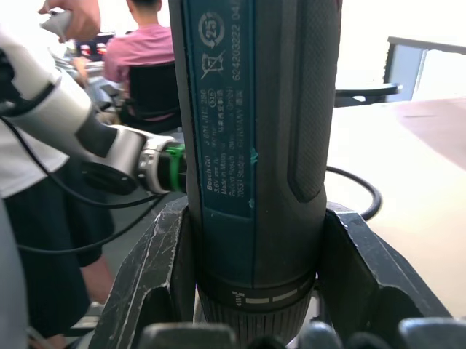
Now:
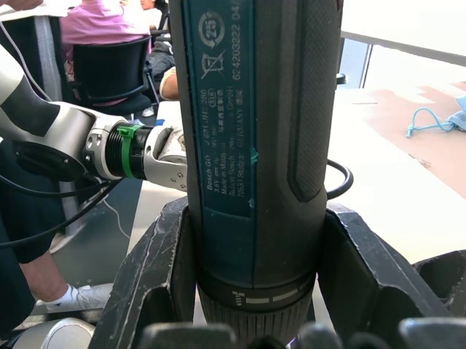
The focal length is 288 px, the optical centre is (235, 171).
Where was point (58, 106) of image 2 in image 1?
[116, 129]
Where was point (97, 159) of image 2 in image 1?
[149, 176]
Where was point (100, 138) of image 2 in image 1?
[152, 157]
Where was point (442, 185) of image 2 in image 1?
out of view
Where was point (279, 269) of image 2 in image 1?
on the gripper
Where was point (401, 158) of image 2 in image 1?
[460, 176]
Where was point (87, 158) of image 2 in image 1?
[140, 175]
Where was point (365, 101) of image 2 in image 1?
[418, 113]
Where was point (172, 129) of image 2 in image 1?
hidden
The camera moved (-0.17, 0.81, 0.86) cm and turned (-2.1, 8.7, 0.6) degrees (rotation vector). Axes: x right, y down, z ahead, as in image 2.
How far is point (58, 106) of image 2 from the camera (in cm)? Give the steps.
Match in image 1: (116, 129)
Lens distortion: small
With the camera's turn undone = (116, 129) rotated by (2.1, -8.7, -0.6) degrees = (59, 116)
Shift in y = 116 - 106 = 10 px
Pixels from centre = 116 - 171 = -55 px
Depth = (focal length * move down - pixels from centre * move ahead) / shift = (288 * 0.81 - (-55) * 0.86) / 10 = (233.28 - (-47.3)) / 10 = 280.58 / 10 = 28.1 cm
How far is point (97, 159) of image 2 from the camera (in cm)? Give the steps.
Match in image 1: (149, 176)
Lens distortion: small
With the camera's turn undone = (149, 176) rotated by (2.1, -8.7, -0.6) degrees = (99, 167)
Shift in y = 167 - 159 = 8 px, too small to triangulate
Depth by eye: about 27.7 cm
